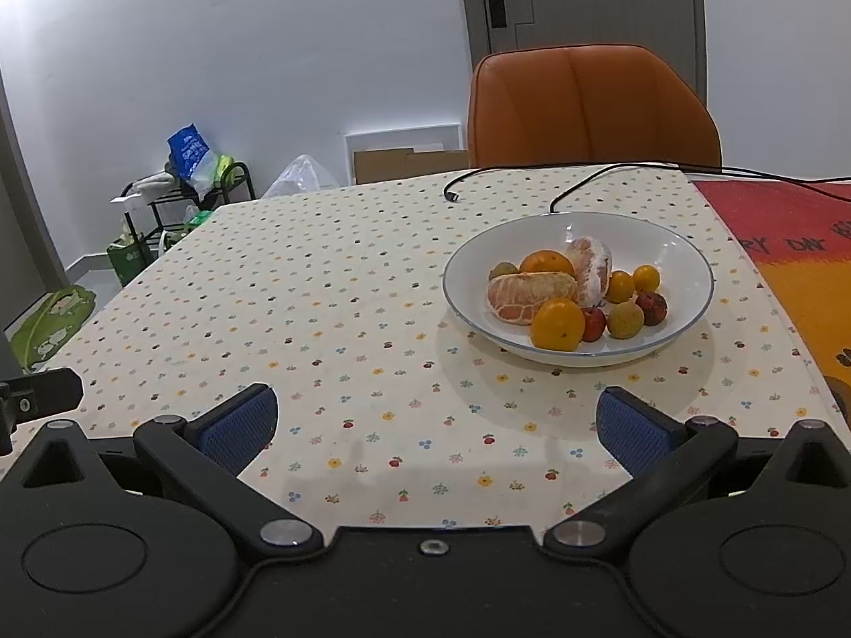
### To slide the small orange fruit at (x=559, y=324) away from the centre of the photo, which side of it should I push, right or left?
left

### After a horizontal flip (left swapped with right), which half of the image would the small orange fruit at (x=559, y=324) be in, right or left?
left

